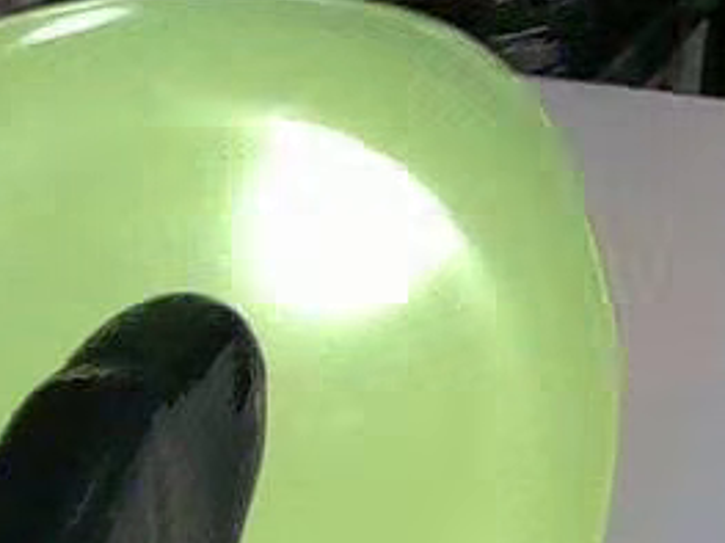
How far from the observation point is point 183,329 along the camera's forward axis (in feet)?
0.302

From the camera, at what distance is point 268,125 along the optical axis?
0.294 metres

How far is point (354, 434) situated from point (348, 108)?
0.280 feet

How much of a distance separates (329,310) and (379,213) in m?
0.029

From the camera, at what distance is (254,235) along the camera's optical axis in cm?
28.7

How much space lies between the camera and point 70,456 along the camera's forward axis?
0.072m

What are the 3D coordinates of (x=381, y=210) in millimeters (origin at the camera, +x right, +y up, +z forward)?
(6, 16, 289)

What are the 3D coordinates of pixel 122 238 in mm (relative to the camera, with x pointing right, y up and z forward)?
(-58, 8, 283)

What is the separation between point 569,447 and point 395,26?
0.389 ft

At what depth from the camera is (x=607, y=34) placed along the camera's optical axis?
1008 millimetres

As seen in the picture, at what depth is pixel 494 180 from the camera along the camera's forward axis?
0.285 metres

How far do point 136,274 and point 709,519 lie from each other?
16.7 cm

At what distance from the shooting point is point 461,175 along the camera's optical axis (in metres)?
0.287

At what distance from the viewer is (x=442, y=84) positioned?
0.954ft

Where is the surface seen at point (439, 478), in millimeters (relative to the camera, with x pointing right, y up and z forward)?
(19, -49, 267)

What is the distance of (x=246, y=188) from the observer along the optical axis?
0.290 metres
